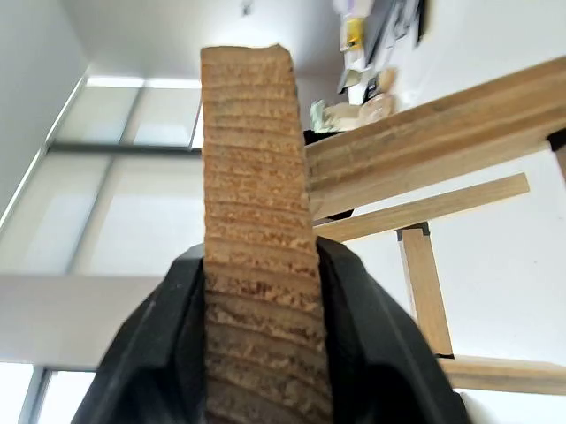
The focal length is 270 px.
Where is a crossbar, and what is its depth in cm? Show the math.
Pixel: (420, 212)
Endpoints: (419, 199), (425, 222)
Size in pixels = √((425 − 419)² + (222 − 199)²) = 24 px
Physical size ≈ 1.5 cm
Depth = focal length × physical size ÷ size in pixels = 270 × 1.5 ÷ 24 = 16.9 cm
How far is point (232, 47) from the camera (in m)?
0.096
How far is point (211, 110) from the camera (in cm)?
8.9
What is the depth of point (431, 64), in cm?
46.7
